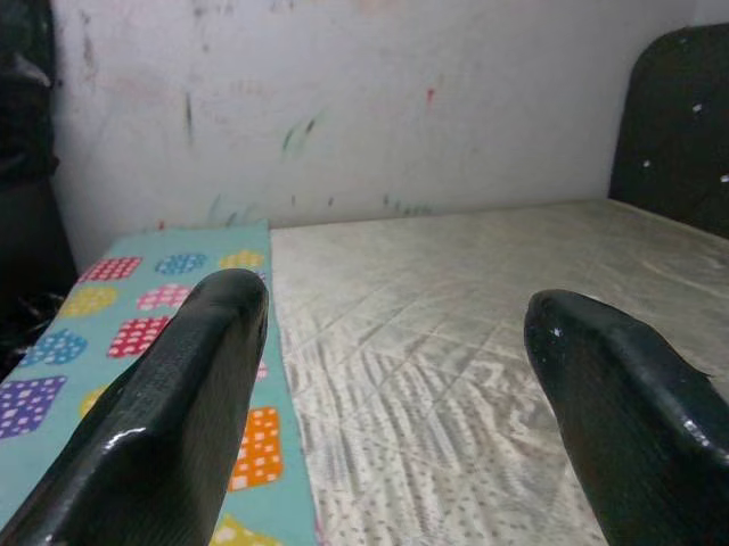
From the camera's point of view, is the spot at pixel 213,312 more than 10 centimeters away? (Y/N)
N
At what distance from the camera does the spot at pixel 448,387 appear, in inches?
27.8 inches
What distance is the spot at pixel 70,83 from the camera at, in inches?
46.2 inches
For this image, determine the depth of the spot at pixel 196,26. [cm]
119.6 centimeters
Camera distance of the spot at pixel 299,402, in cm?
67.2 centimeters
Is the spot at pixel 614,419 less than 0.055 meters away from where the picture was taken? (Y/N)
N
